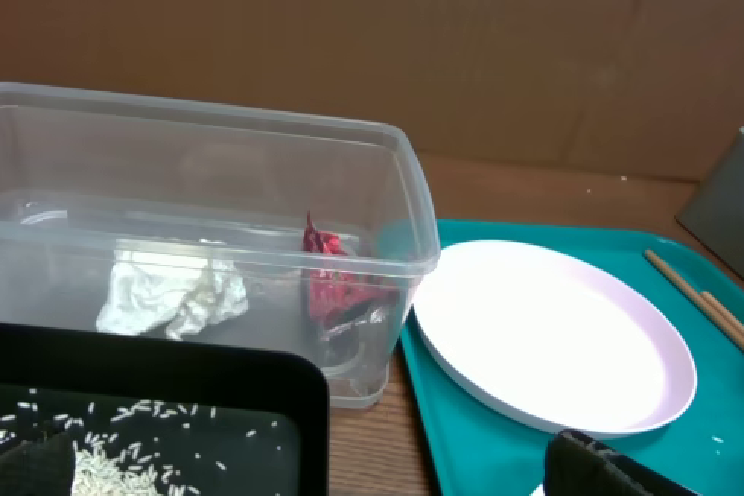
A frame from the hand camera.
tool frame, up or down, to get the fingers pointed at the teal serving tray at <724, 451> down
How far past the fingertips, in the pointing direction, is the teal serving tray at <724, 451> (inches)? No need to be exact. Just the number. 6
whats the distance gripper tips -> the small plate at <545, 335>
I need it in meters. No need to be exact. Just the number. 0.31
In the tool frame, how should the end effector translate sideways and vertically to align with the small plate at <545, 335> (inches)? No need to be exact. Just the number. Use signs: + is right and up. [7, -5]
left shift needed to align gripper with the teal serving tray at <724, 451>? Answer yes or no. no
